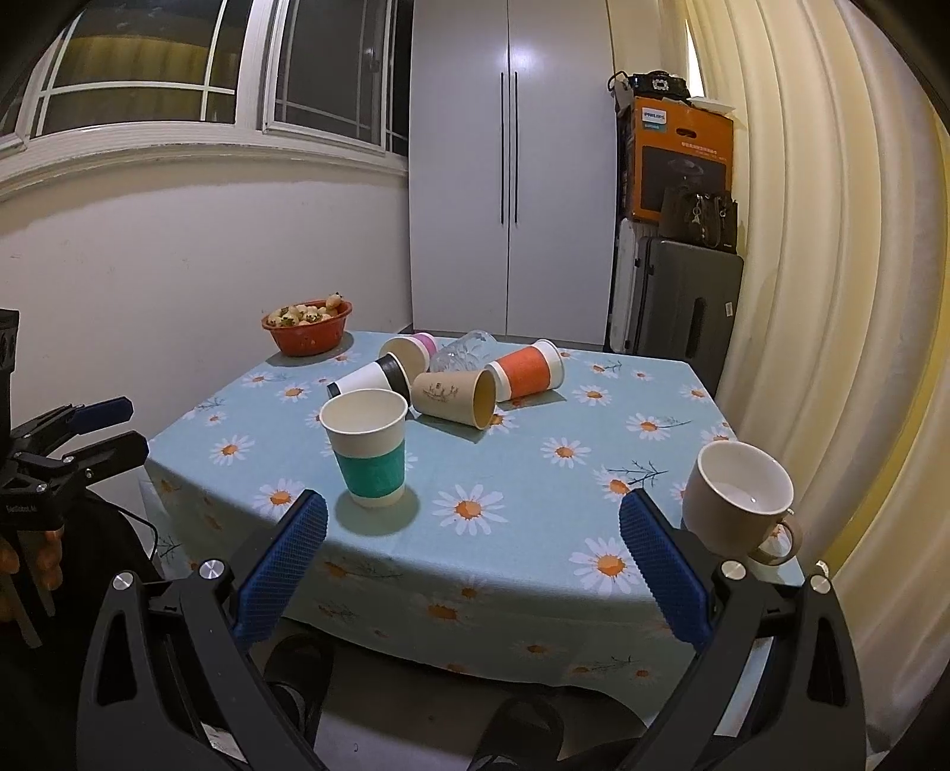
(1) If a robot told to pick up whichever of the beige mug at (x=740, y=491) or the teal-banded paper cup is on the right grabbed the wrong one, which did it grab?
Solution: The teal-banded paper cup.
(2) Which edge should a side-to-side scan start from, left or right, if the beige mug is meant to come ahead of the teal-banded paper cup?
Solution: Right.
